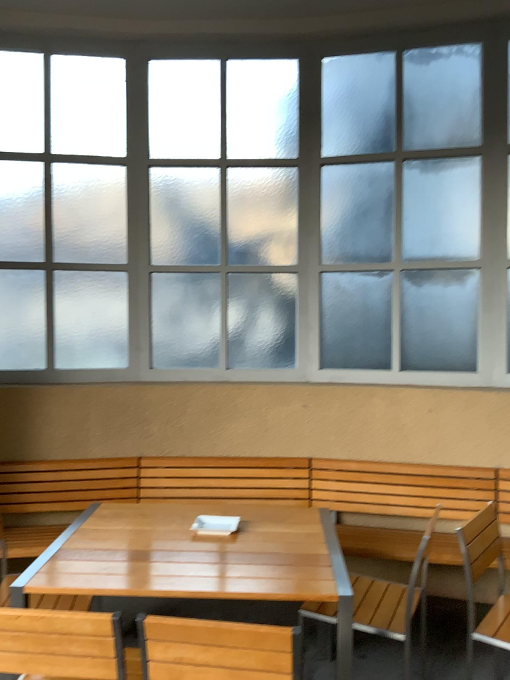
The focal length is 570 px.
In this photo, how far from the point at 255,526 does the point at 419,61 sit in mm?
2955

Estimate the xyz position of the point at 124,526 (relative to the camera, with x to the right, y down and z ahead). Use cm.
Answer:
(-58, 87, 256)

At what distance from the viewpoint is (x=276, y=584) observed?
6.61 feet

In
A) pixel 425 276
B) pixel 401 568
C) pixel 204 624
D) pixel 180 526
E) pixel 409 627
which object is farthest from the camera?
pixel 425 276

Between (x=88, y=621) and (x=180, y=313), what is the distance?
2.39 m

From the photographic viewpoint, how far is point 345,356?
3.75 m

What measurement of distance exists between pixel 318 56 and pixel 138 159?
4.44 ft

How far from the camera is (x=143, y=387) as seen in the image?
3.67 metres

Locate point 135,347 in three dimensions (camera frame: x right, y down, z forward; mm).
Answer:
(-784, 102, 3762)

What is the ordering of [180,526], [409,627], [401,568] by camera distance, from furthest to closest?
[401,568] → [409,627] → [180,526]

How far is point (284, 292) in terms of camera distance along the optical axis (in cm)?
379

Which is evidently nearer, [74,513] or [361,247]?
[74,513]

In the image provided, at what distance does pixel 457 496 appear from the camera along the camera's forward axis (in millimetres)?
3359

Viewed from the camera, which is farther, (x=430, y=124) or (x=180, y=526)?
(x=430, y=124)

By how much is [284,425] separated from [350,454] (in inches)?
17.8

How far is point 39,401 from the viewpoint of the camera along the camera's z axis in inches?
141

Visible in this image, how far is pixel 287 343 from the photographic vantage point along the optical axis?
12.5ft

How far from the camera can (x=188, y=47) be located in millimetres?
3695

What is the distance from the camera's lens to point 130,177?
3.73 metres

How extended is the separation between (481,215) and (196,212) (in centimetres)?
181

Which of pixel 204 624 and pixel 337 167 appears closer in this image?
pixel 204 624

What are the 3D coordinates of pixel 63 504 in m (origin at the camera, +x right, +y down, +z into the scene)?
(-1.16, 1.05, 3.47)

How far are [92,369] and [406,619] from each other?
2361 mm
